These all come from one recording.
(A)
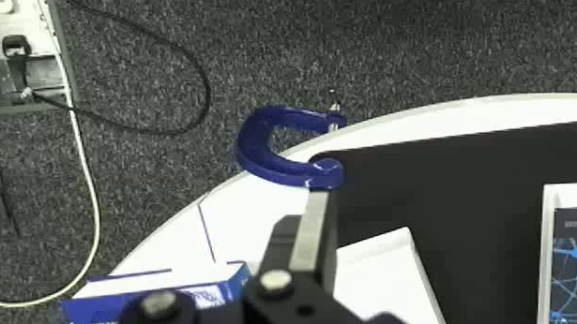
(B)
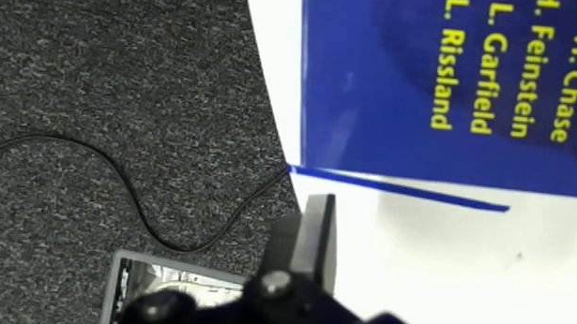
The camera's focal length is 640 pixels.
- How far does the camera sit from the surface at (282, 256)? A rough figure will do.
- 5 in.
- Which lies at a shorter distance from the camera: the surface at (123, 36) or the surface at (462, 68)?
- The surface at (462, 68).
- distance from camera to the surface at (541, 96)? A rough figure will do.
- 5 in.
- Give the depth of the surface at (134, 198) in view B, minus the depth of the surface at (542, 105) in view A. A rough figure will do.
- 17 in.
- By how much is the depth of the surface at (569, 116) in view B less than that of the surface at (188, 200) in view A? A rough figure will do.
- 52 in.
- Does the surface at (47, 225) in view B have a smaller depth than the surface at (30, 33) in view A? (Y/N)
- Y.
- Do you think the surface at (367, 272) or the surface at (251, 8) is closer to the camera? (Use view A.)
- The surface at (367, 272).
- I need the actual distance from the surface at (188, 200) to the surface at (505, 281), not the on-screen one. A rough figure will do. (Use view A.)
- 36 in.
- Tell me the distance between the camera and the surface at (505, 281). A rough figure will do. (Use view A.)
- 24 in.
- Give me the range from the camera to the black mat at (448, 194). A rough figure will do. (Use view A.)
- 23 in.
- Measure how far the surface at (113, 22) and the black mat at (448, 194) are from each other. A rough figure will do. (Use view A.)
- 36 in.
